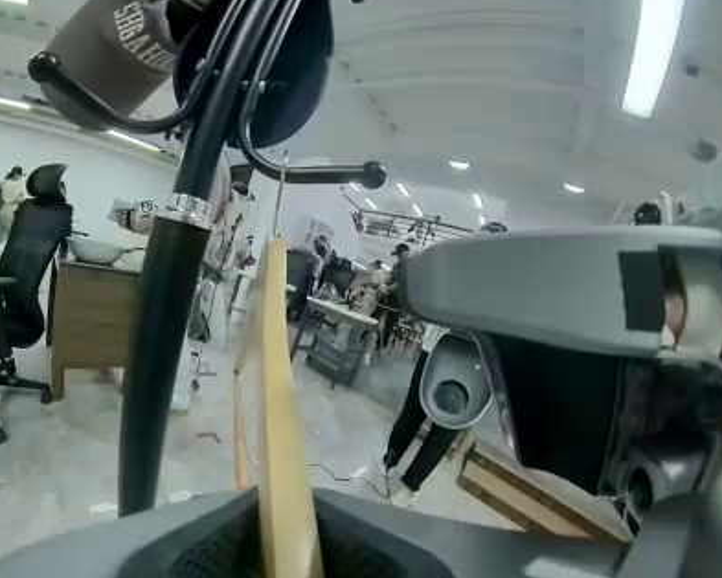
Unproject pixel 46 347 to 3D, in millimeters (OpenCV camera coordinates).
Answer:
(-2170, 287, 1127)

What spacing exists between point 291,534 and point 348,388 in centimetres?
315.0

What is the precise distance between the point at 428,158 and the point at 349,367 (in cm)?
283.6

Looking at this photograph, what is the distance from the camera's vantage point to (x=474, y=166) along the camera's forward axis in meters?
3.515

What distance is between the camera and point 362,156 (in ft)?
12.896

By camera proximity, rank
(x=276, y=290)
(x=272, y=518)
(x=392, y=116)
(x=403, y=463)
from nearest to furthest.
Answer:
(x=272, y=518) → (x=276, y=290) → (x=403, y=463) → (x=392, y=116)

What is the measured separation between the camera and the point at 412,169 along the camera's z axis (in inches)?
160.82

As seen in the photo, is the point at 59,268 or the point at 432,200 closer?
the point at 59,268

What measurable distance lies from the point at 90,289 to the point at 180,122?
133.6 cm

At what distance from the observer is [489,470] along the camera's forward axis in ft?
6.452

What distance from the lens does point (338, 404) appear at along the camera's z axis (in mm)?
2462

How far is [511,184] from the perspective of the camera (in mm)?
3552

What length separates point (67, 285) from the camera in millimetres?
829

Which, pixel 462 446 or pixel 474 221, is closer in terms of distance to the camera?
pixel 462 446

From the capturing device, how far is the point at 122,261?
3.681 ft

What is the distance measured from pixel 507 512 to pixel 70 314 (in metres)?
2.977

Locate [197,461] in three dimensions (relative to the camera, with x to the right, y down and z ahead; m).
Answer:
(-0.747, 0.812, 0.983)
